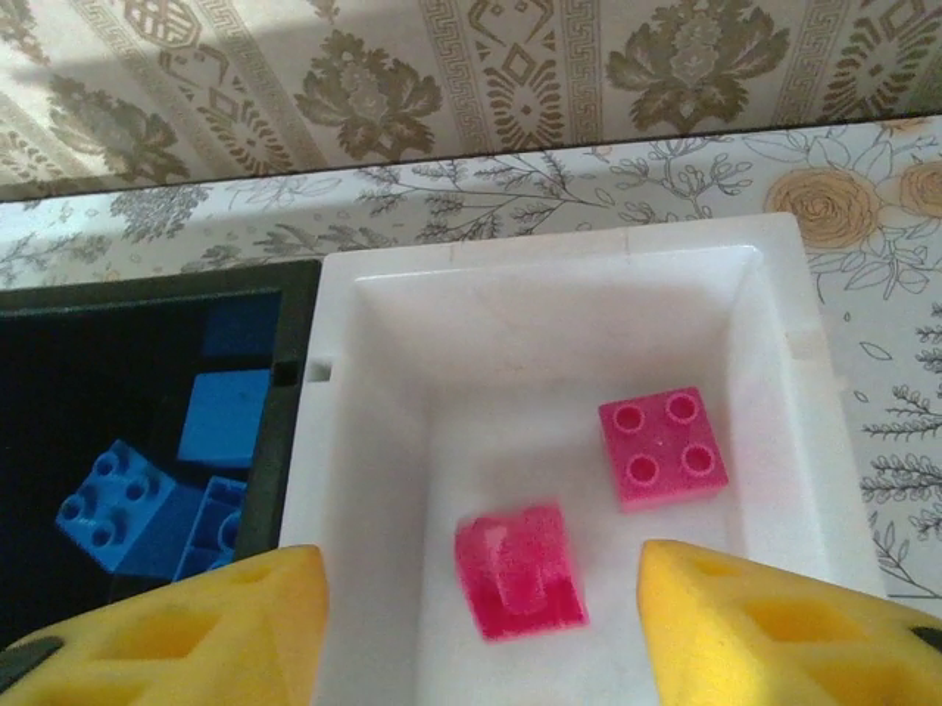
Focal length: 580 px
estimated 3D distance, the blue brick @ column 227, row 400 to the white tray @ column 465, row 361 = 8.5 cm.
farther of the blue brick @ column 227, row 400 and the pink lego @ column 666, row 456 = The blue brick.
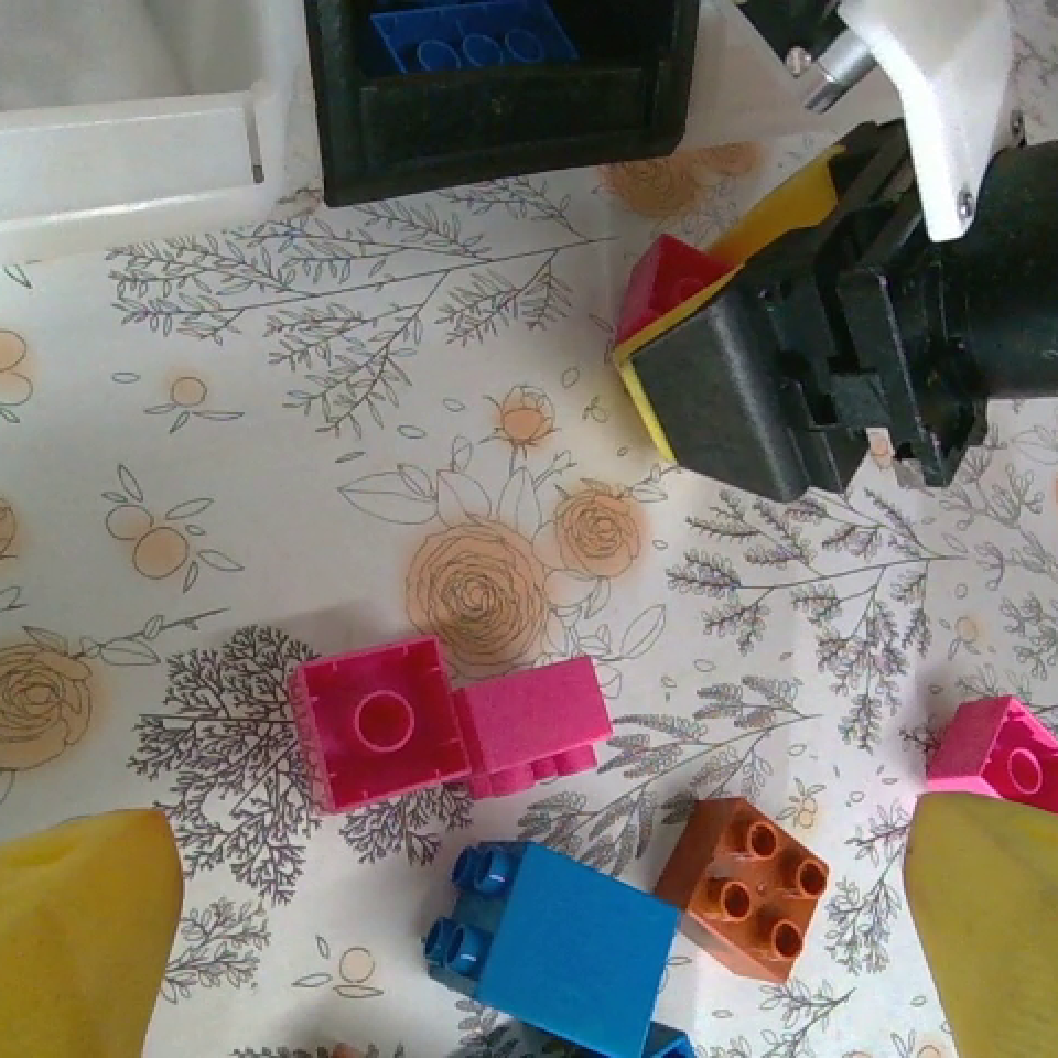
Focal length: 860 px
estimated 3D distance, the magenta brick @ column 378, row 726 to the pink brick @ column 999, row 750 = 18.6 cm.
farther of the pink brick @ column 999, row 750 and the blue brick @ column 549, row 942 = The pink brick.
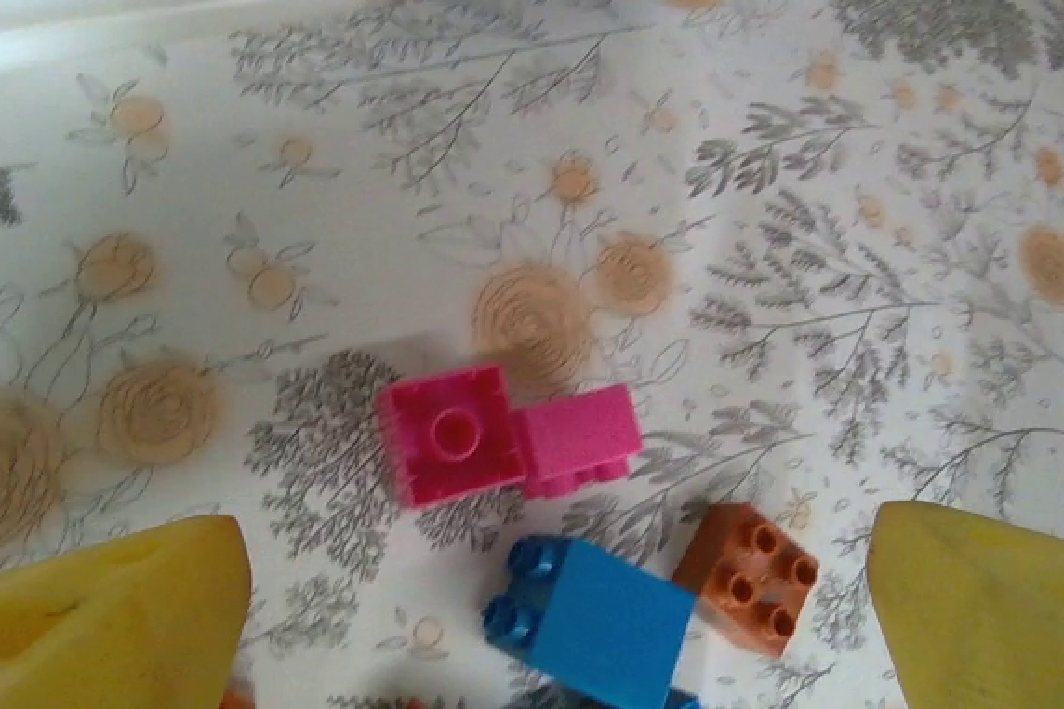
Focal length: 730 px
estimated 3D distance, the magenta brick @ column 581, row 438 to the blue lego @ column 594, row 622 = 4.4 cm.
